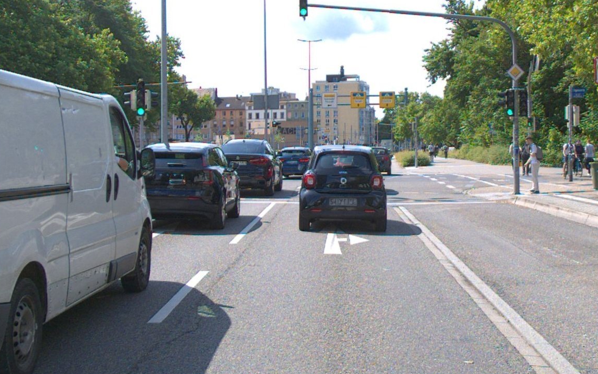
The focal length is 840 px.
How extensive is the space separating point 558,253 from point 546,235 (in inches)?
90.7

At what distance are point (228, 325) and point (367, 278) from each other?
2732 millimetres

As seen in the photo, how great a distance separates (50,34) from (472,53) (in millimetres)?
30049

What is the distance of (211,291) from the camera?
28.2ft

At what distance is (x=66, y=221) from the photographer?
619cm

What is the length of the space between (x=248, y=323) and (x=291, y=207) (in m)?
13.2

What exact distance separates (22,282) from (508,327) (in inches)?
151

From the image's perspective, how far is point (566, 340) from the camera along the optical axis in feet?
21.7

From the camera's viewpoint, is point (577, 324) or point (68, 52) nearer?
point (577, 324)

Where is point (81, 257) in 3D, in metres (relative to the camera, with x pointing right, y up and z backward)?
(-1.64, -0.50, -6.49)

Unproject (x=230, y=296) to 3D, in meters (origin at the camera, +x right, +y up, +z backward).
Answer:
(-0.67, -1.03, -8.42)

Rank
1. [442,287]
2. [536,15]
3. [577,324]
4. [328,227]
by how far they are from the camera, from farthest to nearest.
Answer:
1. [536,15]
2. [328,227]
3. [442,287]
4. [577,324]

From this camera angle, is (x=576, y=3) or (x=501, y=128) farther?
(x=501, y=128)

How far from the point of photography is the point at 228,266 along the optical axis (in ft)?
34.8

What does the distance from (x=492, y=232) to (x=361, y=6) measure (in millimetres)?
14241

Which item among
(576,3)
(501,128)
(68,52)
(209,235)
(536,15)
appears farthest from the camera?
(501,128)

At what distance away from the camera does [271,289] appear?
891cm

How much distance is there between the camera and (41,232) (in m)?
5.67

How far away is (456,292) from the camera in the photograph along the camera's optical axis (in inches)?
345

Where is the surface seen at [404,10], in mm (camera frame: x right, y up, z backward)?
(3411, 5456, -26821)

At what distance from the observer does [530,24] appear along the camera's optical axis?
24.5 m

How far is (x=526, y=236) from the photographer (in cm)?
1343

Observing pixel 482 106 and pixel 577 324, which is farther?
pixel 482 106
